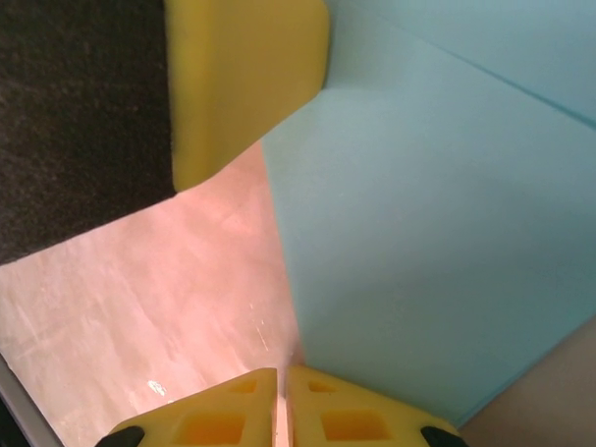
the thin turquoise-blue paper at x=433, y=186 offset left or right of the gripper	1.0in right
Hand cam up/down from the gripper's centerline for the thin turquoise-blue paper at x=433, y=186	up
